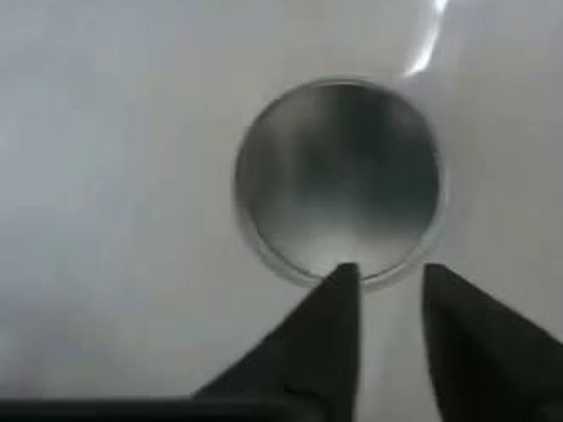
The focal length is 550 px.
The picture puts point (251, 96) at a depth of twenty-six centimetres.
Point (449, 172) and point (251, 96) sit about ten centimetres from each other.
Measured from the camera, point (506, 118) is twenty-five centimetres away.
